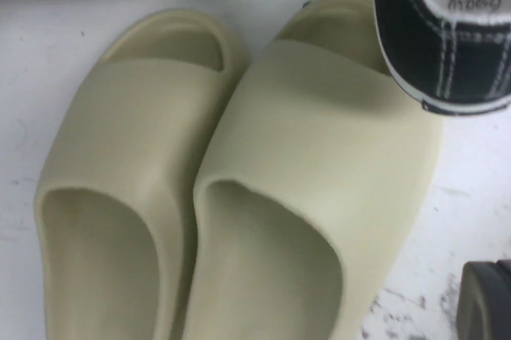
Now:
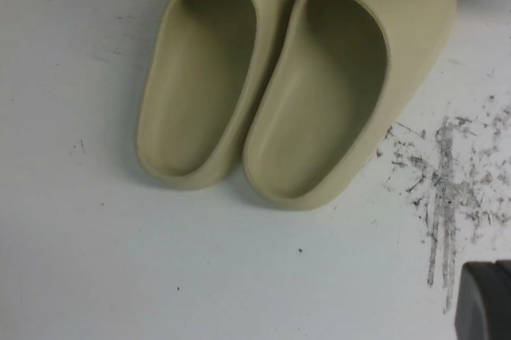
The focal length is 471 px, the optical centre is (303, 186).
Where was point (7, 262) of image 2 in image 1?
out of view
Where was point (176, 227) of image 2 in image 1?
out of view
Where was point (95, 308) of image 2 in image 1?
out of view
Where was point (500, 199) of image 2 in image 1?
out of view
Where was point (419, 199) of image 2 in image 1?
out of view
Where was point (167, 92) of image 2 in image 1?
[69, 308]
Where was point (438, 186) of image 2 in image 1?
out of view
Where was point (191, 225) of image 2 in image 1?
out of view
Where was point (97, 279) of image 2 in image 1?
out of view
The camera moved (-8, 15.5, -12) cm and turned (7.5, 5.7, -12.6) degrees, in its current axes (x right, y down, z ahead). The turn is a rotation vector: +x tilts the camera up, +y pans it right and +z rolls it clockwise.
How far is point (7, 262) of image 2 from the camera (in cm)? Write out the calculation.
In image 1: out of view, so can't triangulate
Estimated depth ≈ 44.9 cm
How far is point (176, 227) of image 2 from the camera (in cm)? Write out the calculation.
In image 1: out of view, so can't triangulate
Estimated depth ≈ 41.1 cm
